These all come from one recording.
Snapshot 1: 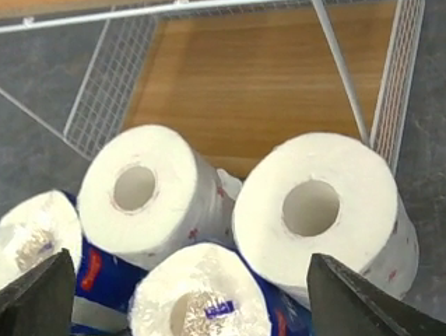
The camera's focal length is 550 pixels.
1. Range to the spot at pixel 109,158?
The distance from the camera to the spot at pixel 109,158 is 45.0 centimeters.
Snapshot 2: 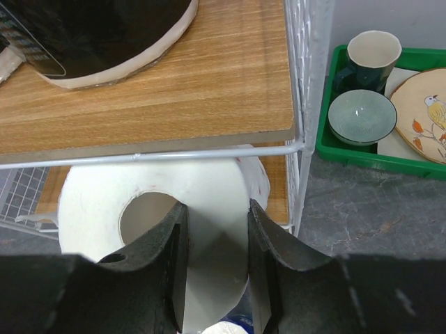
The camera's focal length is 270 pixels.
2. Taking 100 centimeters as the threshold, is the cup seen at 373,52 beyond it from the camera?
No.
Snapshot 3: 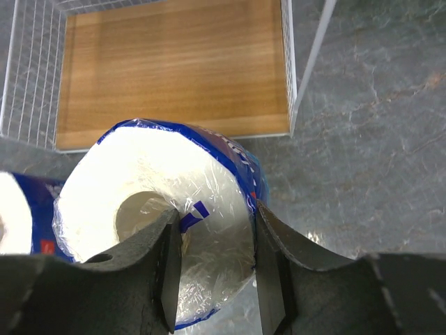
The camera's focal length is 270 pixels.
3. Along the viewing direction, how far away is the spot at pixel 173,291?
From the viewpoint of this photo, the spot at pixel 173,291 is 10.2 centimeters away.
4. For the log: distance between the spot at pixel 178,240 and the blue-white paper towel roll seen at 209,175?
A string stretched from the spot at pixel 178,240 to the blue-white paper towel roll seen at 209,175 would measure 3.1 centimeters.
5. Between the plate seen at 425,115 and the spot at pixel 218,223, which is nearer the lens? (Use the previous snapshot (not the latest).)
From the camera's viewpoint, the closer of the spot at pixel 218,223 and the plate seen at 425,115 is the spot at pixel 218,223.
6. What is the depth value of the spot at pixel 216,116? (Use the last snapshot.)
The depth of the spot at pixel 216,116 is 31.4 centimeters.
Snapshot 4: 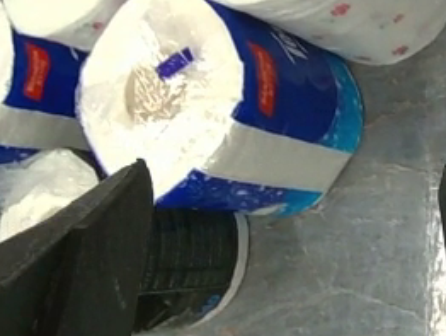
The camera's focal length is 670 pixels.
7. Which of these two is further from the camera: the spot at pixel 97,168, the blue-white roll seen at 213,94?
Of the pair the spot at pixel 97,168 and the blue-white roll seen at 213,94, the one farther out is the spot at pixel 97,168.
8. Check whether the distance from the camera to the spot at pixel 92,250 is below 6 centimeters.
No.
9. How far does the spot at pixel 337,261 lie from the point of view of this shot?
From the lens, the spot at pixel 337,261 is about 37.2 centimeters away.
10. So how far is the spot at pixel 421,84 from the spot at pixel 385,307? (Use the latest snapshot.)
As the crow flies, the spot at pixel 421,84 to the spot at pixel 385,307 is 12.0 centimeters.
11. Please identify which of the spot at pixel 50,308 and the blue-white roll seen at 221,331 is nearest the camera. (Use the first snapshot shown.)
Between the blue-white roll seen at 221,331 and the spot at pixel 50,308, the nearer to the camera turns out to be the spot at pixel 50,308.
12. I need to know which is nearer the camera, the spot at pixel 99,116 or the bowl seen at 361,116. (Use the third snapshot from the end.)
Weighing the spot at pixel 99,116 against the bowl seen at 361,116 for camera distance, the nearer is the spot at pixel 99,116.
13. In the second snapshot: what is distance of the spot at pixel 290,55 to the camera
Measured from the camera, the spot at pixel 290,55 is 11.6 centimeters away.
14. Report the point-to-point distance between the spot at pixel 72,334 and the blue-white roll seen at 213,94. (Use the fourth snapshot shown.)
A string stretched from the spot at pixel 72,334 to the blue-white roll seen at 213,94 would measure 19.7 centimeters.
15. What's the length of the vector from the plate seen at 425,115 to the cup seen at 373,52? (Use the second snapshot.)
From the plate seen at 425,115 to the cup seen at 373,52 it is 15.0 centimeters.
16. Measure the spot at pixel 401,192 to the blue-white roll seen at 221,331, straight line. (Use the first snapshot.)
The distance separating the spot at pixel 401,192 and the blue-white roll seen at 221,331 is roughly 20.2 centimeters.
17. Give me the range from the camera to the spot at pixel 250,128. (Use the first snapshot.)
The spot at pixel 250,128 is at a depth of 53.1 centimeters.
